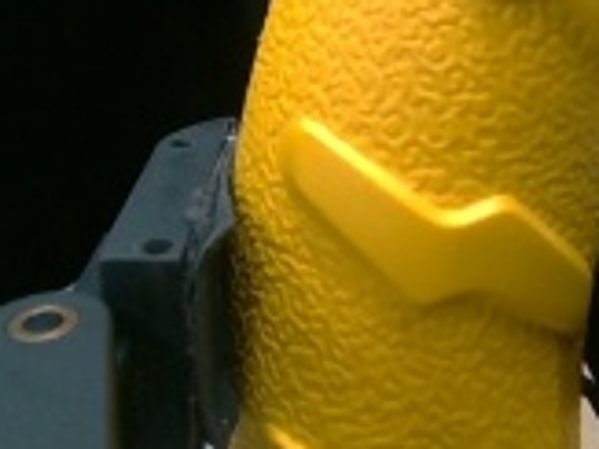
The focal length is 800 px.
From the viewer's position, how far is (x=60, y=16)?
135.2 centimetres

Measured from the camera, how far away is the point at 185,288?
7.5 centimetres

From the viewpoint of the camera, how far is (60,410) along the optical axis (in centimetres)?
6.4

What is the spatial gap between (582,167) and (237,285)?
3.7 cm

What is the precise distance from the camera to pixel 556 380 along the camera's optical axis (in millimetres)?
79

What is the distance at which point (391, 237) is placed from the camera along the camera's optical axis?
7.3 centimetres

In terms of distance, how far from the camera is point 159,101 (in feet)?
4.959

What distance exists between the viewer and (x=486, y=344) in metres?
0.075

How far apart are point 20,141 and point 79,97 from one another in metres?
0.127

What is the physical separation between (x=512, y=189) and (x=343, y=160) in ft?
0.051

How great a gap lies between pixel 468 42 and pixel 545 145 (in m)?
0.012

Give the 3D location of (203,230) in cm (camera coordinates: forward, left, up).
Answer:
(8.0, 0.9, 0.0)

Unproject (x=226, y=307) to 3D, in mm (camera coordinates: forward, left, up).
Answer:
(85, 8, -8)

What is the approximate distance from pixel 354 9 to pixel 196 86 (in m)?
1.518

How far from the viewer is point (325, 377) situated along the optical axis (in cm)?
7.8

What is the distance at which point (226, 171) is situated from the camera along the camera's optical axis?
90mm

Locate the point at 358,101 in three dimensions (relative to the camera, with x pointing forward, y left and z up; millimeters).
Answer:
(72, -5, 11)

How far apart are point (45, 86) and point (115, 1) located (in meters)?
0.197
